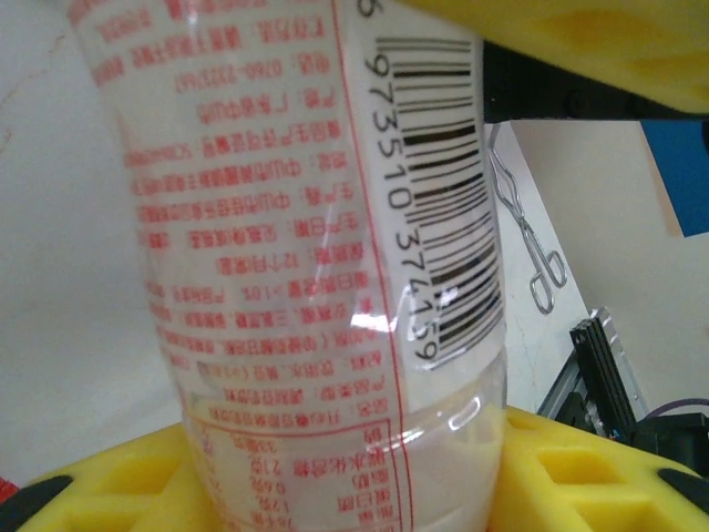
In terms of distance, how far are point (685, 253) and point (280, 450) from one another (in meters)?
0.687

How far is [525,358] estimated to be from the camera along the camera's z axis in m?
0.453

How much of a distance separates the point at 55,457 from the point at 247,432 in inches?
6.80

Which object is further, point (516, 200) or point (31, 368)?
point (516, 200)

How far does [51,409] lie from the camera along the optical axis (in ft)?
0.591

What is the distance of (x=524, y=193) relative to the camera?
553mm

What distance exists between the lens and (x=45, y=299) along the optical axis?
7.40 inches

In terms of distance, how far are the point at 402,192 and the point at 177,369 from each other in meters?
0.040

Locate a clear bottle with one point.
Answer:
(309, 243)

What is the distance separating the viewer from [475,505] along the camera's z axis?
6.4 centimetres

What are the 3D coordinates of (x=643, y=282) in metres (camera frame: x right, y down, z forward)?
(0.411, 0.024, 0.616)

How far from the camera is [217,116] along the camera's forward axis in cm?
5.0

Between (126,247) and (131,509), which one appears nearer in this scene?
(131,509)

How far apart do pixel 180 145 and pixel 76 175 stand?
0.642ft

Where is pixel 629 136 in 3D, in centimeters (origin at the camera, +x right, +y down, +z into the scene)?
(36.1, -16.9, 56.6)

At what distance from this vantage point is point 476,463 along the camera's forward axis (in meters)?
0.063

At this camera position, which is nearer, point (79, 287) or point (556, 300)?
point (79, 287)

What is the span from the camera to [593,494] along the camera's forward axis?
0.058 metres
